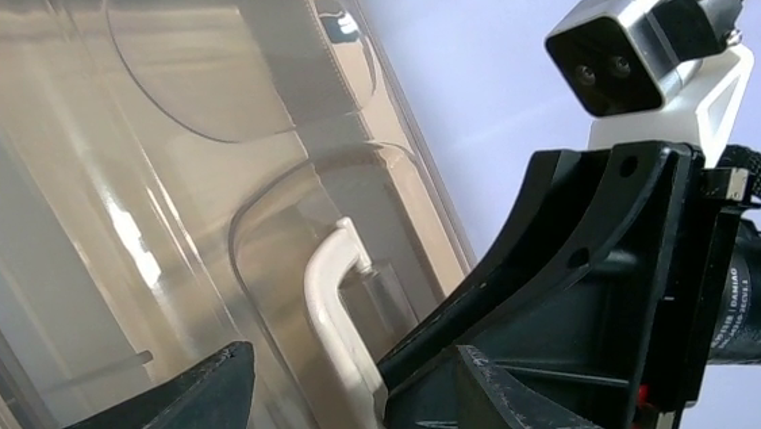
the handle @ (x=341, y=318) left-right offset from the fingertips (inches; count right as positive): -0.2
jaw tips to the handle @ (x=341, y=318) forward along the gripper's axis (inches): 1.0
